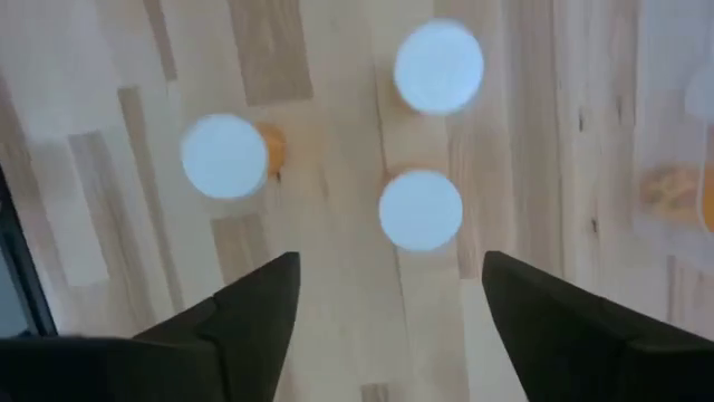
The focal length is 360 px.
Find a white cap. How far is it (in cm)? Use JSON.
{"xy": [440, 56], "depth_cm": 18.0}
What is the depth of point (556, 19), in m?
0.237
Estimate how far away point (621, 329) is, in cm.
6.0
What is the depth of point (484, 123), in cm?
25.0
